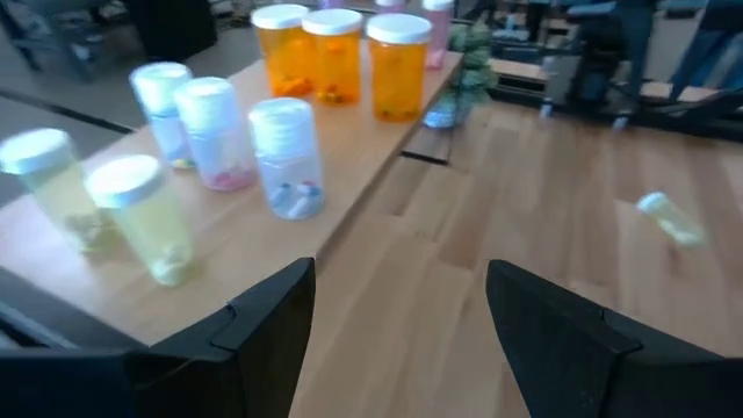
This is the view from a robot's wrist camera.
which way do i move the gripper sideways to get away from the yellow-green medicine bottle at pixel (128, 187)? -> right
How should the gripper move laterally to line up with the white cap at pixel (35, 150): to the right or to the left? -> left
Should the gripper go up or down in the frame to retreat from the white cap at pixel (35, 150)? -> down
